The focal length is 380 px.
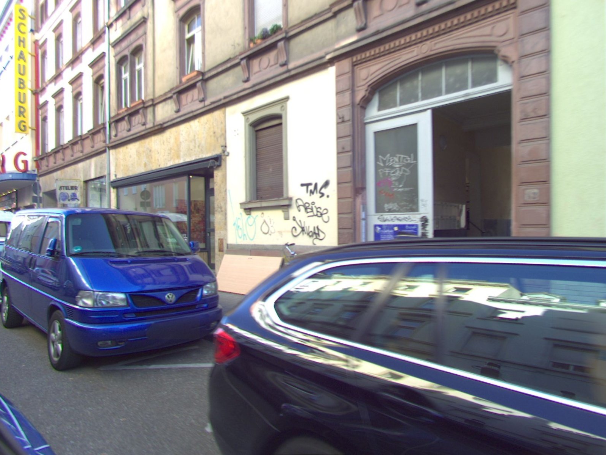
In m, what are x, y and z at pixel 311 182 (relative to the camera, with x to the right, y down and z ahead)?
(0.18, -0.84, 7.19)

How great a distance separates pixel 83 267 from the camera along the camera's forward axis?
4157 mm

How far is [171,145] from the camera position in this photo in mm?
10765

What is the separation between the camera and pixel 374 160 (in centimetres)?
651

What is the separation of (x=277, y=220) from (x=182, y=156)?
4.10 meters

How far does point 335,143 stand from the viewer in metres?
6.86

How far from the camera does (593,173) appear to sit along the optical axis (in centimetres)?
429

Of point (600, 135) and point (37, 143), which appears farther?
point (37, 143)

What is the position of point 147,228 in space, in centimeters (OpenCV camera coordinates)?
(-252, 1, 620)

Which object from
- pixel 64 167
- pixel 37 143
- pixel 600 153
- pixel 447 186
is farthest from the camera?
pixel 37 143

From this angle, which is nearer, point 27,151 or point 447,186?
point 447,186

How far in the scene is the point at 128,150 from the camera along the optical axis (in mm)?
12580

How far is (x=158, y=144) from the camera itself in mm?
11217

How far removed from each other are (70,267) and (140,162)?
28.4 ft

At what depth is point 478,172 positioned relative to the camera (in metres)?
11.5

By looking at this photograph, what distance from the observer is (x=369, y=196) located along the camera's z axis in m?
6.55

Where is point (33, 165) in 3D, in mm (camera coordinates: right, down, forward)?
(-14229, -3167, 20252)

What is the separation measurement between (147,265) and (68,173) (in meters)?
15.3

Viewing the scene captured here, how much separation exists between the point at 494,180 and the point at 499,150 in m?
1.21

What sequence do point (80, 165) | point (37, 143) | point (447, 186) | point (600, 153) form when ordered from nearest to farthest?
point (600, 153) < point (447, 186) < point (80, 165) < point (37, 143)

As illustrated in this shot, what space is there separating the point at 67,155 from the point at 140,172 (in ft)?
25.0

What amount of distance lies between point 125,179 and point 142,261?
29.2 feet

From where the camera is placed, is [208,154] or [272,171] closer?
[272,171]
